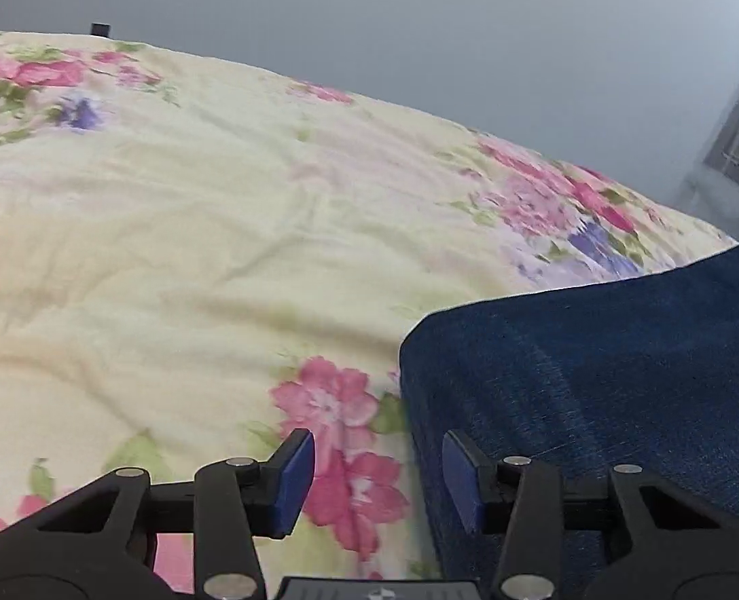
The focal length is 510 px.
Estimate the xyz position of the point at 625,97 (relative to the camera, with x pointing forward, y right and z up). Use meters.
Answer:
(1.688, 0.997, 0.807)

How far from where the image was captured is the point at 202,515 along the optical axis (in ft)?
0.26

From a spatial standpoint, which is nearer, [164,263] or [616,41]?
[164,263]

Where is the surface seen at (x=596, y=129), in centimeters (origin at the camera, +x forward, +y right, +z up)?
(178.1, 89.6, 68.6)

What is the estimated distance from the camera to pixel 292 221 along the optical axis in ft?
1.39

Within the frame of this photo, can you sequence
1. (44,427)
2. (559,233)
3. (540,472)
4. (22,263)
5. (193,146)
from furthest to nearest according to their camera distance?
(559,233)
(193,146)
(22,263)
(44,427)
(540,472)

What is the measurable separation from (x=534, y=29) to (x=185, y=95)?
1.47 metres

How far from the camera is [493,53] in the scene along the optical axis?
1629 millimetres

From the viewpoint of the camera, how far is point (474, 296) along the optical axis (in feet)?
1.39

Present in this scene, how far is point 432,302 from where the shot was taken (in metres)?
0.40

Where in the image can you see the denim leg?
[649, 355]

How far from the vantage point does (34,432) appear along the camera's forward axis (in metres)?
0.22

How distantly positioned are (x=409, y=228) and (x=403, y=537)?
0.980 ft

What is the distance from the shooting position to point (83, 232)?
1.084 ft

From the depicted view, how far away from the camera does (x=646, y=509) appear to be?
0.07m

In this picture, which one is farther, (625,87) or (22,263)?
(625,87)

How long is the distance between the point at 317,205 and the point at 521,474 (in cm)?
39.1

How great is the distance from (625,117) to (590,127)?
164 millimetres
